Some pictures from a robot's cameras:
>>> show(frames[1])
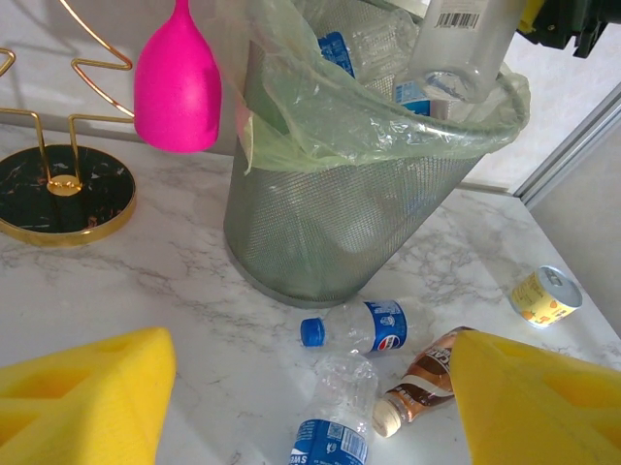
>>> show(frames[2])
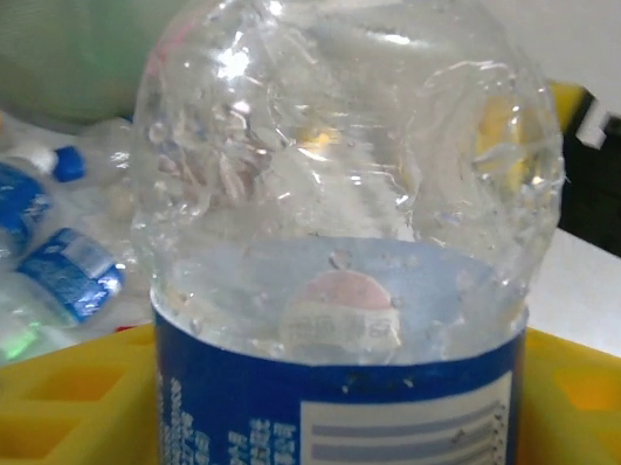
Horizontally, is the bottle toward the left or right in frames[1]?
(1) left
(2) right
2
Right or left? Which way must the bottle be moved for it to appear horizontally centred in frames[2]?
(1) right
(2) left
1
